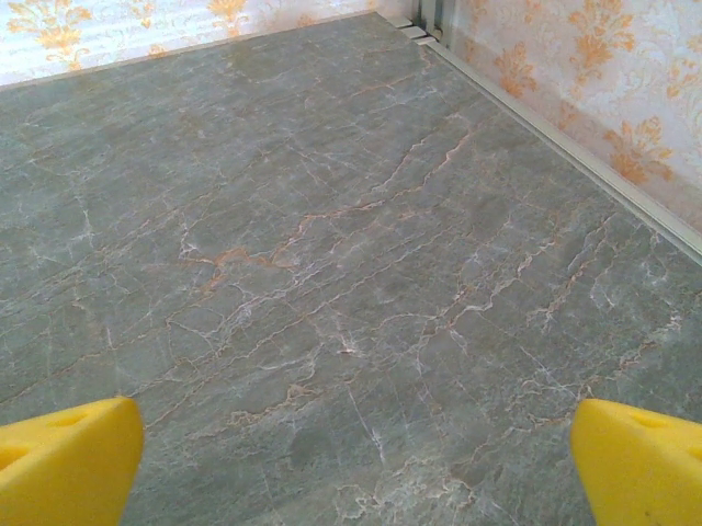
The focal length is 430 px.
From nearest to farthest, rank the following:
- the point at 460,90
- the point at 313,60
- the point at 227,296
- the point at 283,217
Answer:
the point at 227,296 → the point at 283,217 → the point at 460,90 → the point at 313,60

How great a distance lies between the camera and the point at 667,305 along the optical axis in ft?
0.616

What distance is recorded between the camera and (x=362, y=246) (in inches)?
8.58

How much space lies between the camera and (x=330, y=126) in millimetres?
291

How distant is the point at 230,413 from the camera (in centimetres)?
16.4

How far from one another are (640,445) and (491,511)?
0.274 ft

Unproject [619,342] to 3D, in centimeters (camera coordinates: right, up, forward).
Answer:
(11.0, -3.5, 17.7)

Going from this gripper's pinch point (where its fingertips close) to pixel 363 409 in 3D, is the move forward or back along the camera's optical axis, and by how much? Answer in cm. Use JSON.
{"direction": "forward", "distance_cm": 7.0}

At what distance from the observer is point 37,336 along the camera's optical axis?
190 millimetres

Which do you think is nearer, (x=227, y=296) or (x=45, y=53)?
(x=227, y=296)

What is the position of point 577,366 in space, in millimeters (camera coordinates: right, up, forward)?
(89, -43, 171)

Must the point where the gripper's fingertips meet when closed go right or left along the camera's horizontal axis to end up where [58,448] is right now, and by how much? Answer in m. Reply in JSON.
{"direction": "left", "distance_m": 0.049}

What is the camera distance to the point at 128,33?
0.372m

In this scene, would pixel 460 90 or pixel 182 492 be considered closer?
pixel 182 492

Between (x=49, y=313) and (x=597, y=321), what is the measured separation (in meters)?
0.247

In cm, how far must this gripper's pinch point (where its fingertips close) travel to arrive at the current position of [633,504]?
5.2

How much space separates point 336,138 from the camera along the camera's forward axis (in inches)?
11.08

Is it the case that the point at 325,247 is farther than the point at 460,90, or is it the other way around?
the point at 460,90

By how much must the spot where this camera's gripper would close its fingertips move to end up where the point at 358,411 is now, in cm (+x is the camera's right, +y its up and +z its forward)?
(0.1, -2.3, 6.9)

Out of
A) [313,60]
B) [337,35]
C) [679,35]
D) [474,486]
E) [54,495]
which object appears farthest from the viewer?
[337,35]

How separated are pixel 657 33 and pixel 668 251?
0.152 m

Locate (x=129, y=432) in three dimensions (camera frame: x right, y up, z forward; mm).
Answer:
(-47, -36, 89)

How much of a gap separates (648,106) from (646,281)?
6.15 inches

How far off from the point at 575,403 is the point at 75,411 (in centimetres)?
16.0

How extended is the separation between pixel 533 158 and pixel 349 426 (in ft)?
0.638

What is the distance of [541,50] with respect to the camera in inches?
13.94

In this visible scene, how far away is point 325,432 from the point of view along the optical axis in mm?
158
